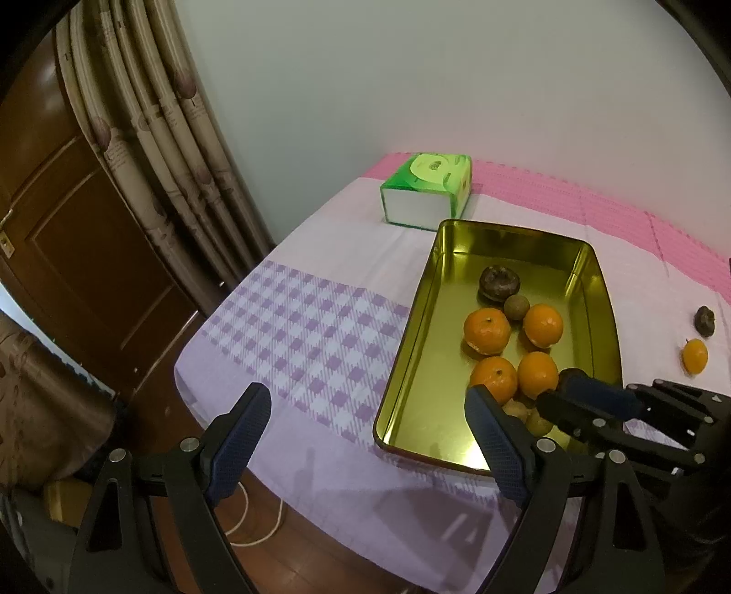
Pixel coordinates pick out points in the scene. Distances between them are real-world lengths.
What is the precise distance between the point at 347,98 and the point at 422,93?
179 millimetres

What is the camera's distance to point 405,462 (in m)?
0.191

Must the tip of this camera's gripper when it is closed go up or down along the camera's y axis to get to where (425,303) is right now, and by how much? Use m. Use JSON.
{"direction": "up", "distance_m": 0.042}

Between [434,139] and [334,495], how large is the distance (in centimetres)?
60.6

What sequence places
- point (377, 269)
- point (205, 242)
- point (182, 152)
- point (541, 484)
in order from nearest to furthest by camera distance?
point (541, 484)
point (377, 269)
point (182, 152)
point (205, 242)

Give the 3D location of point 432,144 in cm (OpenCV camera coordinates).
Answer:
(13.7, -34.6, 50.2)

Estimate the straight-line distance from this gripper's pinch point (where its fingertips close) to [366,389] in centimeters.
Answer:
11.0

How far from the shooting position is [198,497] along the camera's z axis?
49 mm

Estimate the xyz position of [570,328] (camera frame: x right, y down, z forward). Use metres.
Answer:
(0.202, 0.017, 0.226)

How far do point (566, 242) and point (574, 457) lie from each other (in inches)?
10.27

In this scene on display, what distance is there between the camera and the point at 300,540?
529mm

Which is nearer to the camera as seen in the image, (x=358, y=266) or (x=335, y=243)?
(x=358, y=266)

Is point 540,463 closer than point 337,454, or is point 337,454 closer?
point 540,463

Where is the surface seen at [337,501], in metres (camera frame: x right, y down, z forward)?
(-0.023, 0.148, 0.181)

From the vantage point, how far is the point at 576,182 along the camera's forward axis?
37.6 cm

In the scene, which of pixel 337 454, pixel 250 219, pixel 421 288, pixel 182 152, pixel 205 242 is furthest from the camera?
pixel 250 219

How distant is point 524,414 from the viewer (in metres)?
0.175

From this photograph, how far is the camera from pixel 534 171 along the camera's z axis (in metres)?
0.419

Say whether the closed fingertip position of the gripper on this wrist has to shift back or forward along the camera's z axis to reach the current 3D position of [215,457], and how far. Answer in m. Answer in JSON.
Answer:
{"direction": "back", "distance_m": 0.066}

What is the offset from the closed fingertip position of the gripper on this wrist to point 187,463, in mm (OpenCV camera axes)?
(-51, 9, -71)

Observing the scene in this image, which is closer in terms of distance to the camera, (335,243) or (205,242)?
(335,243)

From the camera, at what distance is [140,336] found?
0.907 meters

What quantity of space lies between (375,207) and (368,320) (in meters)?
0.218

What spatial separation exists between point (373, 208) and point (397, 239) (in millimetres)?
96

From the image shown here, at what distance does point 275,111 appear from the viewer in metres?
0.613

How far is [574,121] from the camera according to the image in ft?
0.973

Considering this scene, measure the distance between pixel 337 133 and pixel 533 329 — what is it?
2.063 ft
